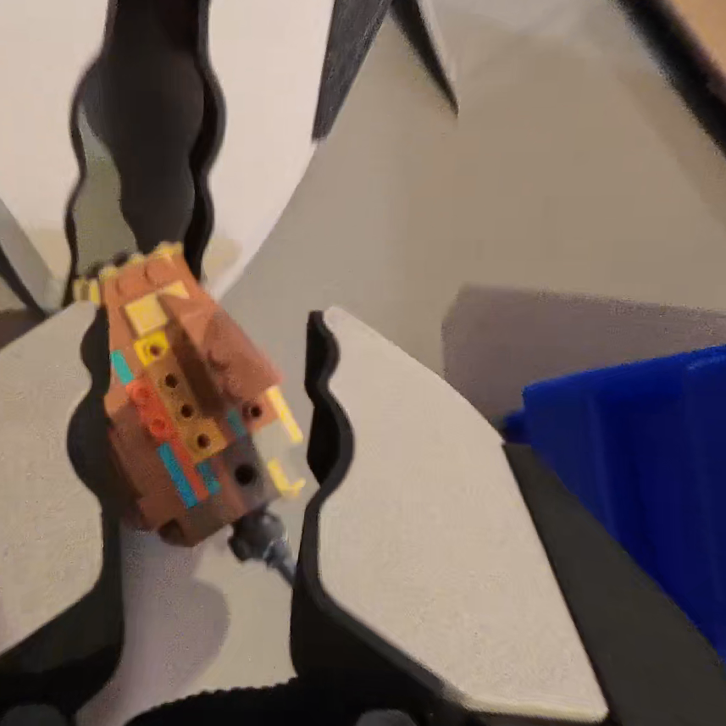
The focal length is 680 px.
Which would the camera see as farther away: the spot at pixel <546, 301> or the spot at pixel <351, 229>? The spot at pixel <546, 301>
Can you tell me whether the spot at pixel <9, 119> or the spot at pixel <355, 274> is closer to the camera? The spot at pixel <9, 119>
Quick one: depth of the spot at pixel <552, 209> (centimeters)? 29.8 centimeters
Check which of the spot at pixel <392, 182> and the spot at pixel <6, 234> is farther from the camera. The spot at pixel <392, 182>
